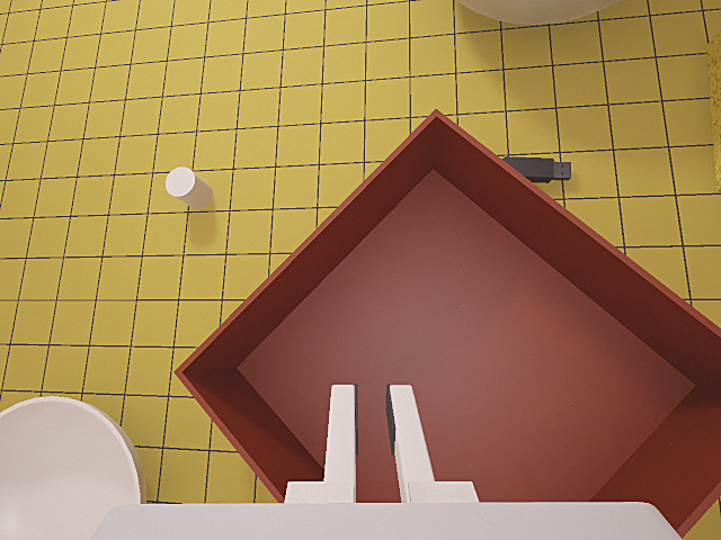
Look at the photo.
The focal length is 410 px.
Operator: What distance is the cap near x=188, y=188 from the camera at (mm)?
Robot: about 299 millimeters
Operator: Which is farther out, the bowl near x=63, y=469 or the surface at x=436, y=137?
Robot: the bowl near x=63, y=469
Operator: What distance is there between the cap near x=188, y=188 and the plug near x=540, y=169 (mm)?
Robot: about 251 millimeters
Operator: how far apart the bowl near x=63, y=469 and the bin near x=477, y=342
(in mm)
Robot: about 308 millimeters
